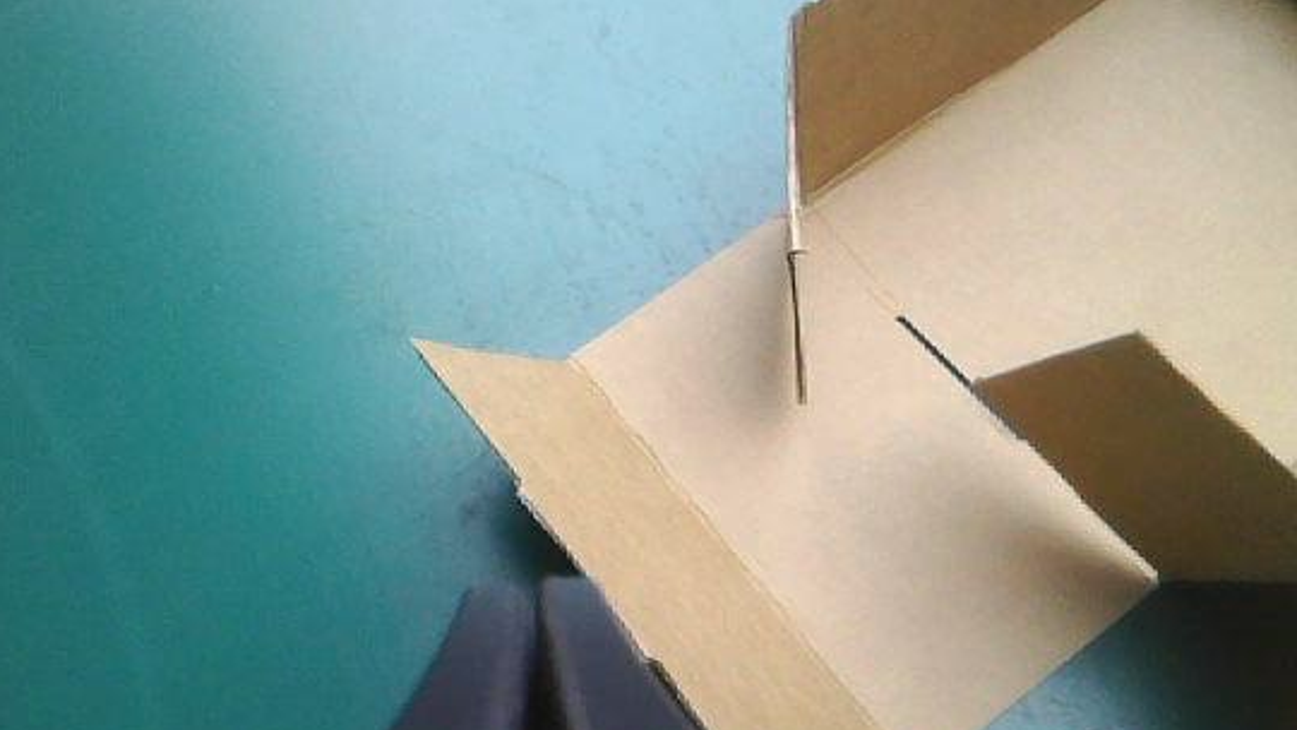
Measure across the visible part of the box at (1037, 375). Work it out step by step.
Physical size ~ 20.4 cm
Edges: (800, 12), (1169, 578)
Apparent size = sqrt((1169 - 800)**2 + (578 - 12)**2) = 676 px
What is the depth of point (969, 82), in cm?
43.7
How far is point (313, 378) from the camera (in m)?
0.422
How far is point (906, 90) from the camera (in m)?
0.409
